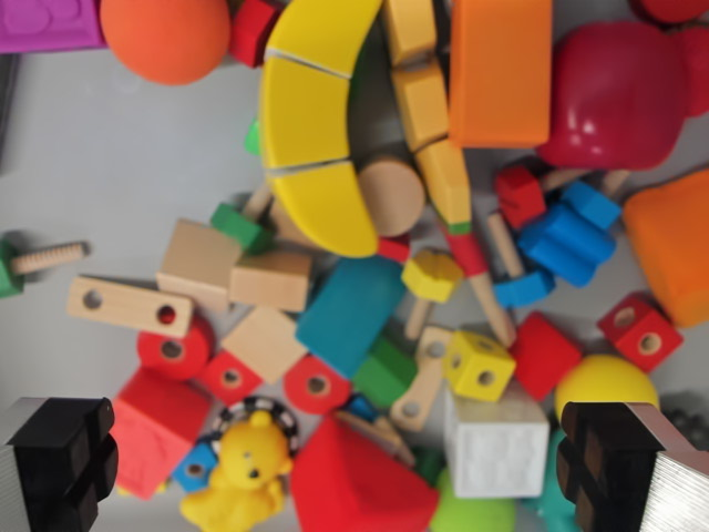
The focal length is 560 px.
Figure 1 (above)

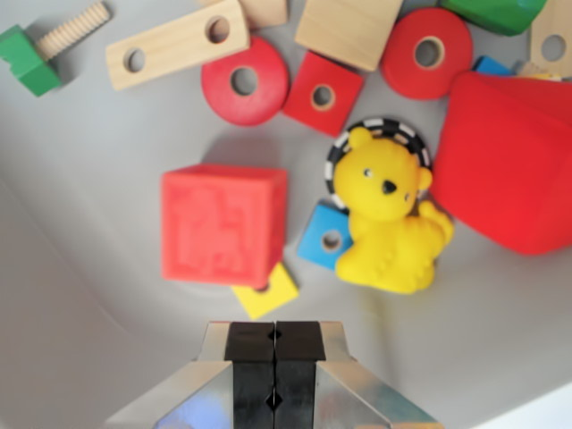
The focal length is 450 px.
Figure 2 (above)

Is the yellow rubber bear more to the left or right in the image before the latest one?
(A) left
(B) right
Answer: A
